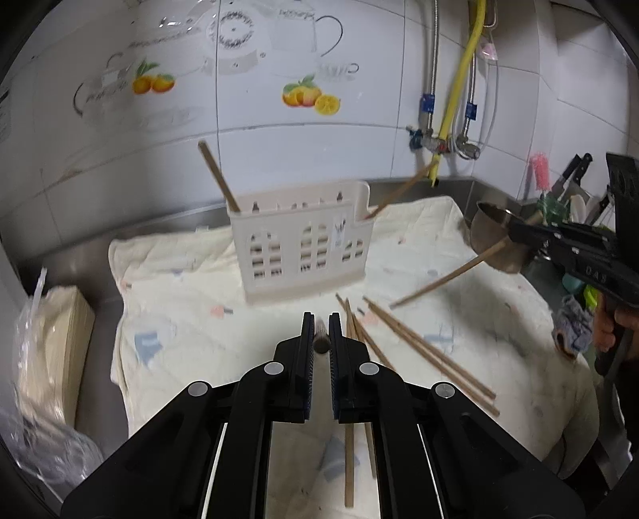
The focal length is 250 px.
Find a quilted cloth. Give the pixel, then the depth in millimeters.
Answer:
[192,343], 268 millimeters

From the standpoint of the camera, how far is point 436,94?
399 millimetres

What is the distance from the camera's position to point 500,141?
1.527ft

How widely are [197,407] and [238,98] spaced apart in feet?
1.20

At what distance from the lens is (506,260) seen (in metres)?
0.40

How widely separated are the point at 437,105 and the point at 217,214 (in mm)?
495

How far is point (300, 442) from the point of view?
18.8cm

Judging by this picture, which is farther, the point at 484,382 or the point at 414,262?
the point at 414,262

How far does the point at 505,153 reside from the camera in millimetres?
471

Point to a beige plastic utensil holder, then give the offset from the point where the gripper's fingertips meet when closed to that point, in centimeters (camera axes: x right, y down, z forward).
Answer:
(304, 256), offset (-2.2, -3.7, 18.2)

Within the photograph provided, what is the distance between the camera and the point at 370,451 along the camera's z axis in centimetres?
17.7

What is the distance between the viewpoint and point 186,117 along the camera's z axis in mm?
266

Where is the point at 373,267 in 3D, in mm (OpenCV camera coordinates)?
(88, 17, 417)

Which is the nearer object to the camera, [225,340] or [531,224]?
[531,224]

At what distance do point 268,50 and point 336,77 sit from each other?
0.12 metres

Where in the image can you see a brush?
(540, 171)

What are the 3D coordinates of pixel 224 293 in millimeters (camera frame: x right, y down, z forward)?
(-146, 53, 346)

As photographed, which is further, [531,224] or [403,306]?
[403,306]

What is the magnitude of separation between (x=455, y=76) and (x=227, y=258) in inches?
24.42

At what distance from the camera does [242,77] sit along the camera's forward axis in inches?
10.52
